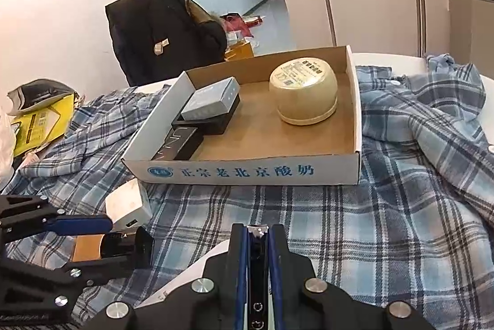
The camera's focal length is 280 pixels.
> Who's closer to the camera, the small black-and-silver nail clipper or the cream tub?
The small black-and-silver nail clipper
> Which is nearer to us in this shot, the yellow bag or the chair?
The yellow bag
> Which has more distance from the camera: the cardboard box or the blue plaid shirt?
The cardboard box
